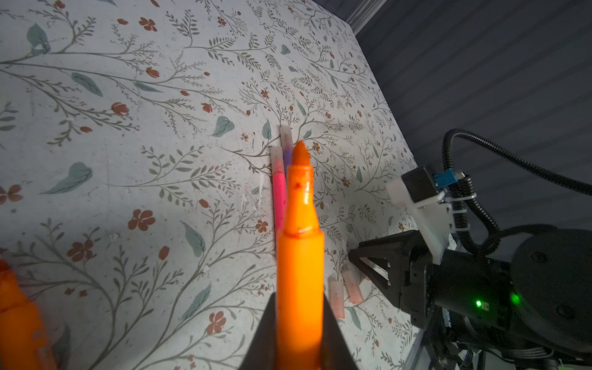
Pick the nearer of the spot at [278, 76] and the spot at [302, 206]. Reply in plain English.
The spot at [302, 206] is nearer.
How far is the spot at [139, 145] from where the picture was taken in centimeters? Reply in plain English.
Close to 17.8 cm.
Is the camera closer to the spot at [261, 309] than to the spot at [480, 91]? True or false?
True.
